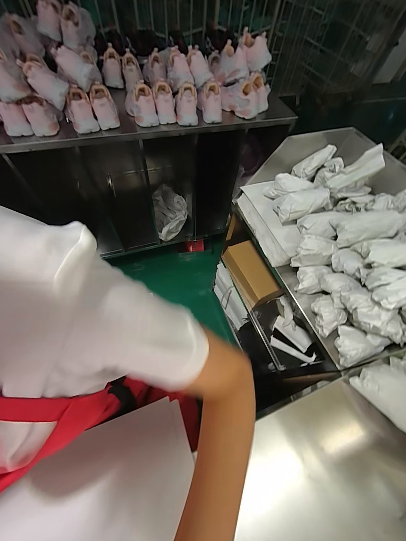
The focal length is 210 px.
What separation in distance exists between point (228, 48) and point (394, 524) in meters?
1.41

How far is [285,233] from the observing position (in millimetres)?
616

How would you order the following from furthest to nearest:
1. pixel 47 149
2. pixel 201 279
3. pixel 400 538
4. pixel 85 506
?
pixel 201 279, pixel 47 149, pixel 400 538, pixel 85 506

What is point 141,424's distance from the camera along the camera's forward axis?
350 millimetres

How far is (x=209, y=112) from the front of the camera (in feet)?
2.65

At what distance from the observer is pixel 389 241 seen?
0.48m

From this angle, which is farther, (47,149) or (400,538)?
(47,149)

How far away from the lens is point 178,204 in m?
1.29

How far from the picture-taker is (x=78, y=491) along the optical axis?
0.29m

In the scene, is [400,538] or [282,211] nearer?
[400,538]

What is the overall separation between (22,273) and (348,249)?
0.65 metres

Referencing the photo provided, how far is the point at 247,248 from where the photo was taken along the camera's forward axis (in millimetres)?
958

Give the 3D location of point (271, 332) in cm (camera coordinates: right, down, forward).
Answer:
(29.4, 26.3, 88.8)

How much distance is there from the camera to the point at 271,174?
71.8 cm

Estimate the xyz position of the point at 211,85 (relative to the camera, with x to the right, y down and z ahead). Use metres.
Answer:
(0.034, -0.698, 0.784)

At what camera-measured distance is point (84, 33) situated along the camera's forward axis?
34.37 inches

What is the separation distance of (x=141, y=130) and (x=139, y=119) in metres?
0.04

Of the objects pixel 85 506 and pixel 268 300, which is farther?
pixel 268 300

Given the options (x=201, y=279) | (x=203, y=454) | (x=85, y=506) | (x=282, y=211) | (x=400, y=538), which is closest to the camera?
(x=203, y=454)

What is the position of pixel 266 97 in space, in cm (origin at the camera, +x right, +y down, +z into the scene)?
(26.5, -72.2, 86.7)

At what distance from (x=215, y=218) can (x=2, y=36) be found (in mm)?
1188

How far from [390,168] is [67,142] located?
1079 millimetres

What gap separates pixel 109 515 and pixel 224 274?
880mm
